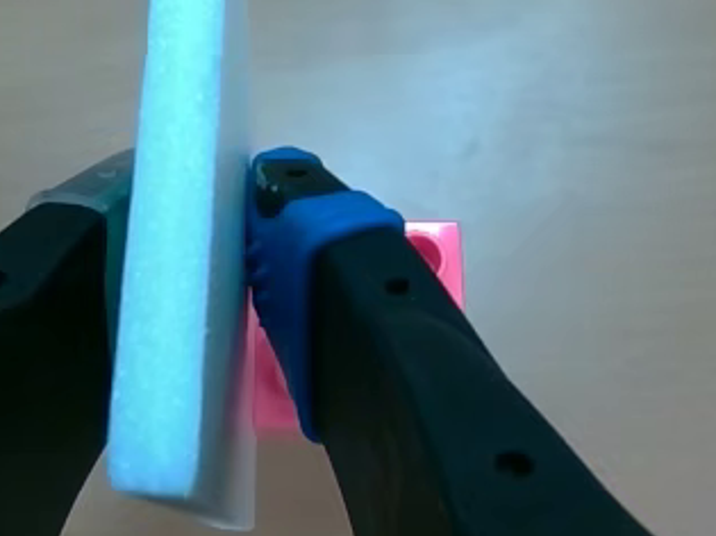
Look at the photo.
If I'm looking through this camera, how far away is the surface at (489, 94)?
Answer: 214 mm
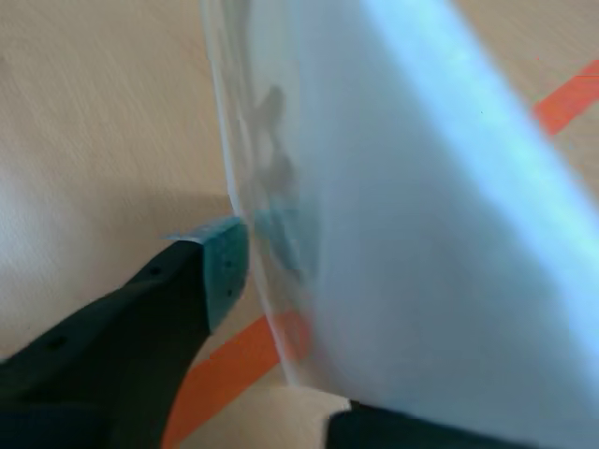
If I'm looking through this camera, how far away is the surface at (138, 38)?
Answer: 229 mm
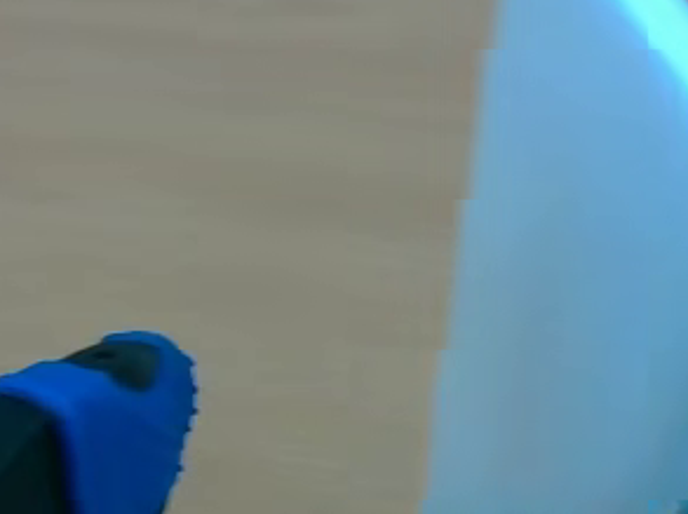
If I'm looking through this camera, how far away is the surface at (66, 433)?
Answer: 103 mm
